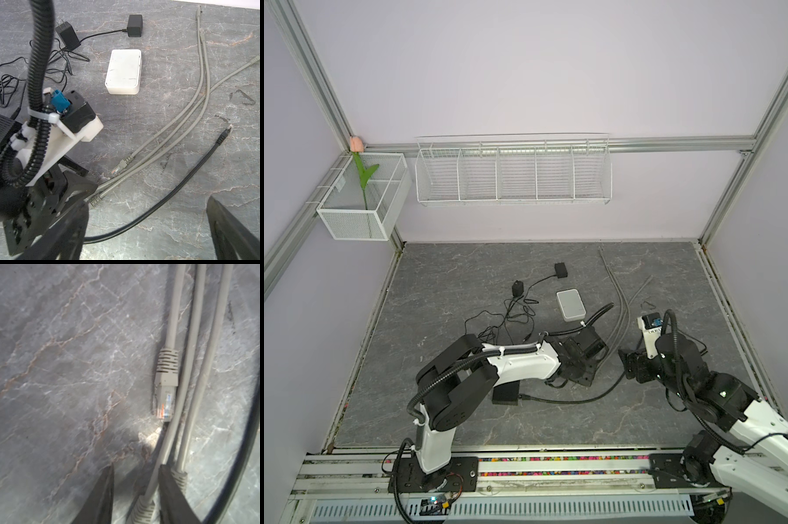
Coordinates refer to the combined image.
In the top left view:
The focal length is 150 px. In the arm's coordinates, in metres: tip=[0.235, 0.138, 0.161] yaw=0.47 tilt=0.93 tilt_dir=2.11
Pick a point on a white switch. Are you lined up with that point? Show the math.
White switch: pixel (124, 71)
Spot straight below the gripper: (153, 205)
Error right in the image: about -0.058 m
Error up in the image: about 0.238 m
Image right, in the arm's axes = (cos(yaw), sin(yaw)) = (cos(0.47), sin(0.47)) = (0.892, 0.453)
Image up, in the arm's axes = (-sin(yaw), cos(yaw)) = (-0.453, 0.892)
Move = error right * image right + error up * image up = -0.058 * (0.892, 0.453) + 0.238 * (-0.453, 0.892) = (-0.160, 0.186) m
Target = tip + move = (0.235, 0.138) + (-0.160, 0.186) = (0.075, 0.324) m
Distance to move = sqrt((-0.160)^2 + 0.186^2) = 0.245 m
Lined up (within 0.02 m)? 0.245 >= 0.02, so no
